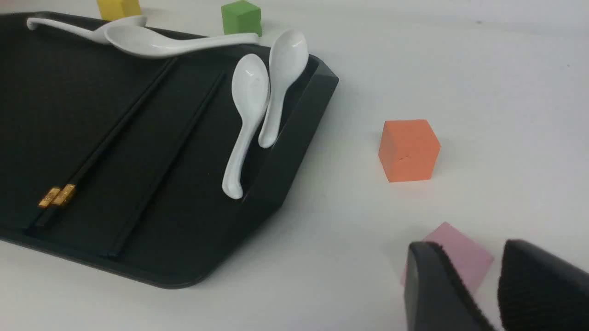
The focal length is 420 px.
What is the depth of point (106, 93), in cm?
38.6
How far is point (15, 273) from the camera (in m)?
0.256
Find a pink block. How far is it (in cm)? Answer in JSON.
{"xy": [459, 257], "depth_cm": 22.3}
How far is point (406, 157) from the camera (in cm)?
30.0
